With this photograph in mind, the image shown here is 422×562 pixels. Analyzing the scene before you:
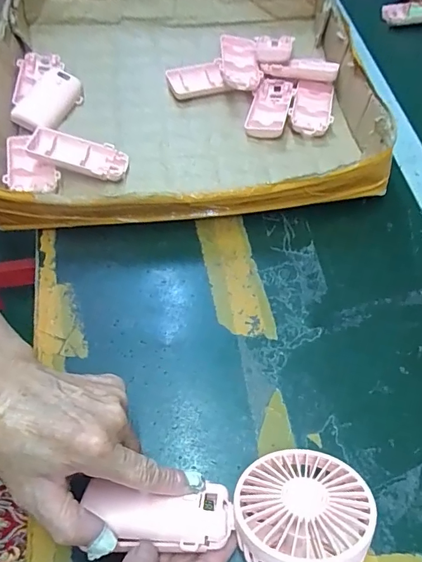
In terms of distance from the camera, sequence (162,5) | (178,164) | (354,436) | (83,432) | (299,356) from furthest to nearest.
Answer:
(162,5) → (178,164) → (299,356) → (354,436) → (83,432)

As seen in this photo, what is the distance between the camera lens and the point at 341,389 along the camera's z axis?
1.154ft

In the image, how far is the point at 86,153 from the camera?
0.51 m

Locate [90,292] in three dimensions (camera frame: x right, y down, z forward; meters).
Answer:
(-0.110, 0.015, 0.420)

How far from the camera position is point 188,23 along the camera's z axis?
68.3 centimetres

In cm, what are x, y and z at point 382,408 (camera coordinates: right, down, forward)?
(14.3, 10.8, 34.3)

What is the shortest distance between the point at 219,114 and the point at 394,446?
1.439 feet

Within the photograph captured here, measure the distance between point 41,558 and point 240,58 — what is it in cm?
59.9

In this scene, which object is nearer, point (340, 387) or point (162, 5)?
point (340, 387)

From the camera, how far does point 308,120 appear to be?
558 mm

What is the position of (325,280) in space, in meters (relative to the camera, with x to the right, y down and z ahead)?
(0.113, 0.003, 0.425)

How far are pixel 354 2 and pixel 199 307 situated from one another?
0.72m

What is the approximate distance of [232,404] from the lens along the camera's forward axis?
34.5 centimetres

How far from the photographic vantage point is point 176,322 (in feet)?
1.30

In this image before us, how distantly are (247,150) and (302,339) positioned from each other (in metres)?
0.26

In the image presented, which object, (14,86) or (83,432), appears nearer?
(83,432)

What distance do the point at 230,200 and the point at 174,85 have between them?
9.62 inches

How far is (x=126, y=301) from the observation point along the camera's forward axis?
414 mm

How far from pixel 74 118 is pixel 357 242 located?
0.37 metres

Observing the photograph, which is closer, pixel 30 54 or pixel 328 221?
pixel 328 221

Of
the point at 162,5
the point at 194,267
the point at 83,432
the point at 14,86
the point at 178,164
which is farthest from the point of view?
the point at 162,5

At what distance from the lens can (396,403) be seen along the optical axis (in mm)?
345

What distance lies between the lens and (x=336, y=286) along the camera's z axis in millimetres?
418
